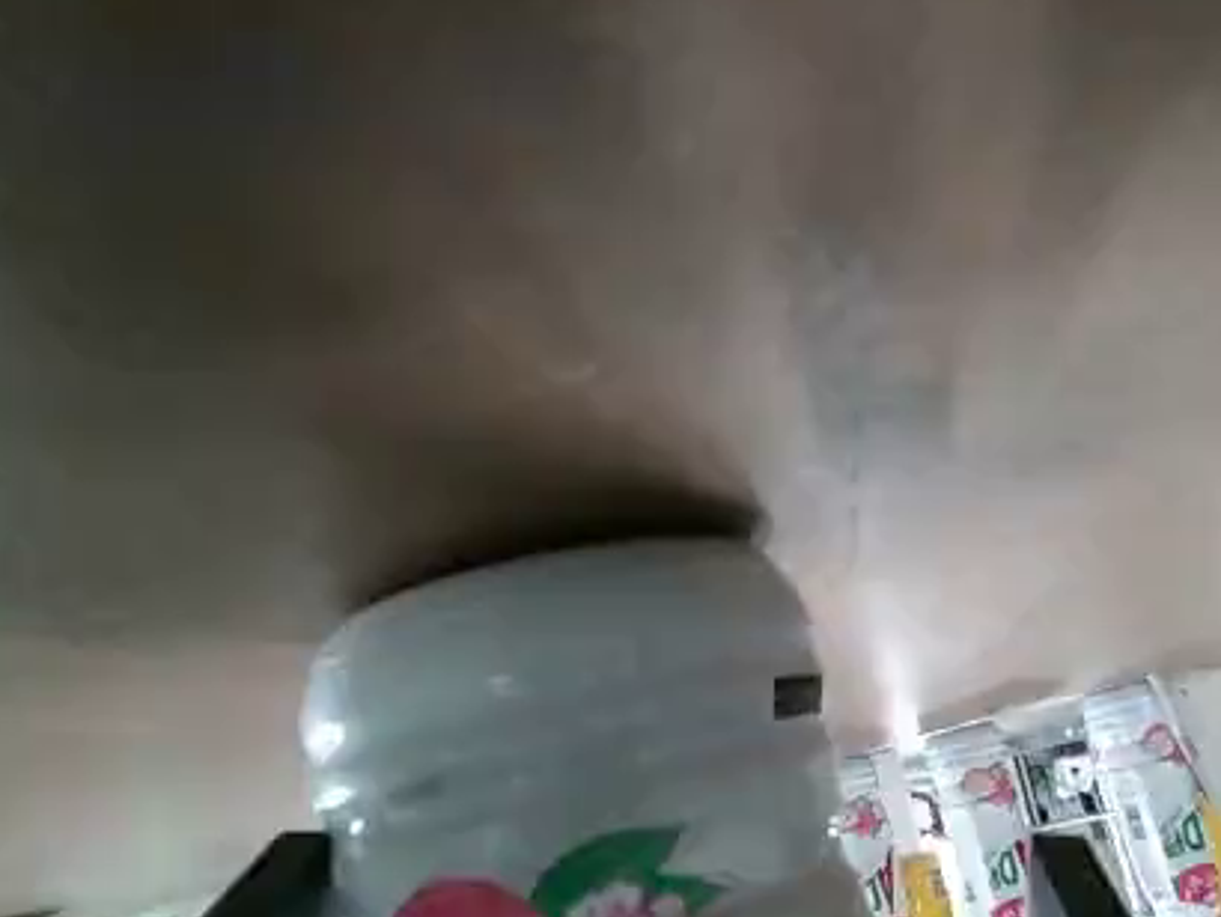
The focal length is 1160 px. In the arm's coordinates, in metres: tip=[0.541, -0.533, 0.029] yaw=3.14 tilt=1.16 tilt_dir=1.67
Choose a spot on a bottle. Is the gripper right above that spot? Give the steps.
Bottle: at (576, 769)
Where the gripper would land: (639, 591)
Error right in the image ≈ -0.006 m
Error up in the image ≈ 0.047 m (measured parallel to the ground, though from here the point appears below the landing spot)
Image right, in the arm's axes = (cos(yaw), sin(yaw)) = (cos(3.14), sin(3.14)) = (-1.000, 0.002)
Image up, in the arm's axes = (-sin(yaw), cos(yaw)) = (-0.002, -1.000)
Move = error right × image right + error up × image up = -0.006 × (-1.000, 0.002) + 0.047 × (-0.002, -1.000) = (0.006, -0.047) m
Target = tip + move = (0.541, -0.533) + (0.006, -0.047) = (0.547, -0.580) m
Distance to move = √(0.006² + (-0.047)²) = 0.047 m
Lined up (within 0.02 m)? 0.047 ≥ 0.02, so no
